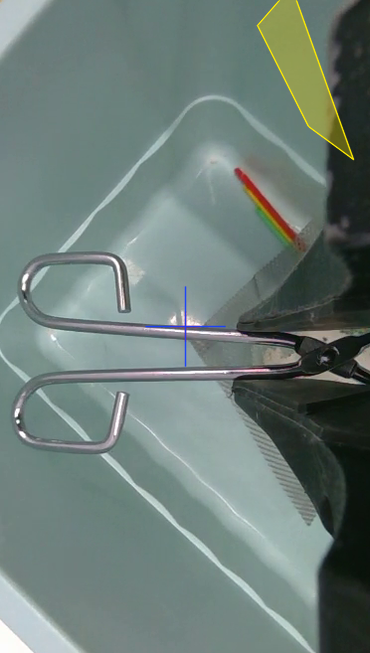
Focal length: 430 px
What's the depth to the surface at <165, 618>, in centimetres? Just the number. 16.0
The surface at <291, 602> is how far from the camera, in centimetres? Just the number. 23.0
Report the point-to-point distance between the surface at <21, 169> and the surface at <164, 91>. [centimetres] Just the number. 8.4
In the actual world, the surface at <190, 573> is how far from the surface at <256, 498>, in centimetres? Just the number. 6.9
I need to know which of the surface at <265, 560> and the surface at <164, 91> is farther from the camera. surface at <265, 560>
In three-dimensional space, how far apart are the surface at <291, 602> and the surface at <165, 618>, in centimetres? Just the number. 10.4
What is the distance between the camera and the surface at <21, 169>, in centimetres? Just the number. 17.2
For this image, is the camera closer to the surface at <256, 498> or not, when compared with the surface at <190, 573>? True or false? False.
